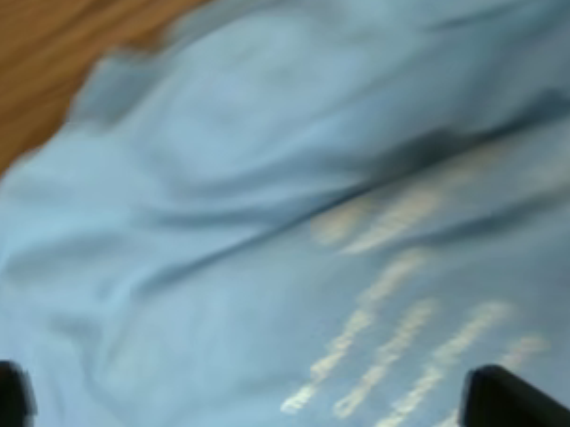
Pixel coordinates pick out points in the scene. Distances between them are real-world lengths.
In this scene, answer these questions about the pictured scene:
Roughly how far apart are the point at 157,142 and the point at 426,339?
15.2cm

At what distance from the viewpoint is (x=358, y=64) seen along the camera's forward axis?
24.9cm

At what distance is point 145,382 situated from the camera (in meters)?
0.329

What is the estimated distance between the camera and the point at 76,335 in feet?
1.096

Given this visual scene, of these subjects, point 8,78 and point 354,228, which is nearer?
point 354,228

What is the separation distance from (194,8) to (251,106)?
1.95 inches

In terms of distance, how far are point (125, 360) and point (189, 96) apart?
149 mm

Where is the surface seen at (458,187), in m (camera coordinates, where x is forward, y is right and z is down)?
(0.254, 0.070, -0.011)

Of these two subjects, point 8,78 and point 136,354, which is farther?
point 136,354

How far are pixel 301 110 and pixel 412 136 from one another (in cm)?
4.8

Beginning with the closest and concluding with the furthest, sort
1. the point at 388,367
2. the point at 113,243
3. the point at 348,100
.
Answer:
1. the point at 348,100
2. the point at 388,367
3. the point at 113,243

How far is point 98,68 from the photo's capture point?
0.927 feet

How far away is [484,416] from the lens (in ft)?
0.303

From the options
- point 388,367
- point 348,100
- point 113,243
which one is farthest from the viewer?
point 113,243

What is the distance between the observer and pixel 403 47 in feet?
0.797

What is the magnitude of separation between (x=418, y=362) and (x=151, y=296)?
133 millimetres

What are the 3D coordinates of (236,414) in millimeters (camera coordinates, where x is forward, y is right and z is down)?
(317, -25, 102)

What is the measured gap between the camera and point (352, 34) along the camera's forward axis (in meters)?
0.246

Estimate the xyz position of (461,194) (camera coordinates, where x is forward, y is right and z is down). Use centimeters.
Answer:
(25.4, 7.2, -0.8)

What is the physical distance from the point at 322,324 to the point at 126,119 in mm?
134

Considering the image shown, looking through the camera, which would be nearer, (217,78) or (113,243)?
(217,78)

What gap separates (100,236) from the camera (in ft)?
1.017

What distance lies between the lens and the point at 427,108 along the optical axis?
247 millimetres
